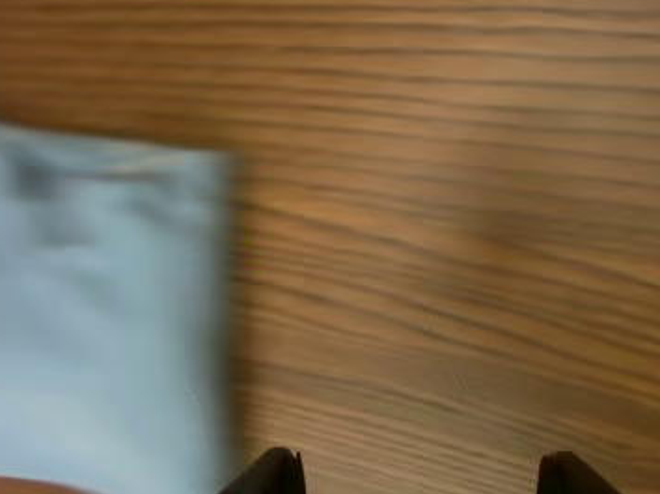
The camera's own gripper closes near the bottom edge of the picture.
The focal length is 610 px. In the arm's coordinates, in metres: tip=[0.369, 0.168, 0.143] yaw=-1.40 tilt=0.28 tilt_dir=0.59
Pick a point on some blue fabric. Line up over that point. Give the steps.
Blue fabric: pixel (27, 288)
Spot straight below the gripper: (463, 283)
Gap right in the picture ≈ -0.194 m
Gap up in the picture ≈ -0.009 m
Picture right, in the arm's axes = (cos(yaw), sin(yaw)) = (cos(-1.40), sin(-1.40)) = (0.170, -0.985)
Picture up, in the arm's axes = (-sin(yaw), cos(yaw)) = (0.985, 0.170)
Move = gap right × picture right + gap up × picture up = -0.194 × (0.170, -0.985) + (-0.009) × (0.985, 0.170) = (-0.042, 0.190) m
Goal = tip + move = (0.369, 0.168) + (-0.042, 0.190) = (0.327, 0.358) m
Distance to move = √((-0.042)² + 0.190²) = 0.195 m
Lined up already (within 0.02 m)? 0.195 ≥ 0.02, so no
